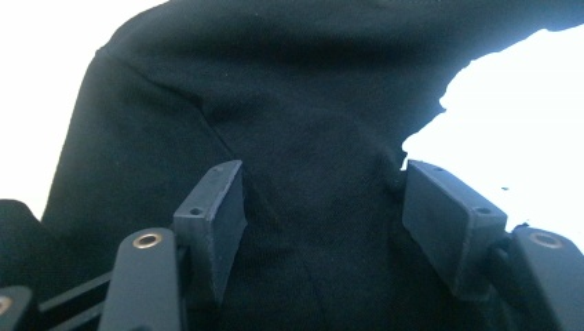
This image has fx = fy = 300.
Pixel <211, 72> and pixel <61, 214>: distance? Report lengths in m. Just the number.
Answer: 0.093
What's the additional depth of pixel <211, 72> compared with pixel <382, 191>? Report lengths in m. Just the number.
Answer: 0.035
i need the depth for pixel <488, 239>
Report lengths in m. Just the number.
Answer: 0.069
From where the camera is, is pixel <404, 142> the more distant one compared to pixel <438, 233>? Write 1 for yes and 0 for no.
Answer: 1
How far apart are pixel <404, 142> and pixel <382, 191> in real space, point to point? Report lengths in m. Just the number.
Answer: 0.026
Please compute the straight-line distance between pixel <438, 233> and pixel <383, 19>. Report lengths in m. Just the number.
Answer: 0.108
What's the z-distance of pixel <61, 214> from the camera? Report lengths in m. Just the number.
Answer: 0.126
